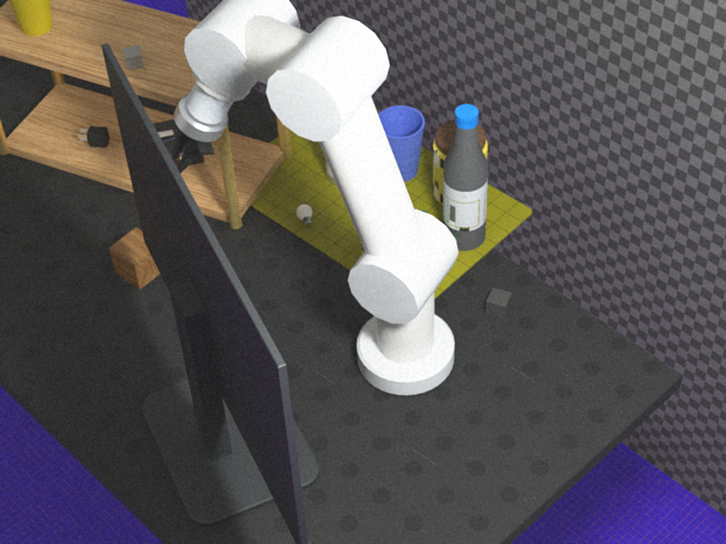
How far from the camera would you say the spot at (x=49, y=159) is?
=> 2.11 meters.
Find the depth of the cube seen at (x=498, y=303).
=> 1.87 meters.
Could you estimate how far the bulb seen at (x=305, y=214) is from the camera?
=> 2.01 meters.
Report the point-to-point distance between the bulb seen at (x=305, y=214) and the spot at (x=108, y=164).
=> 0.32 meters.
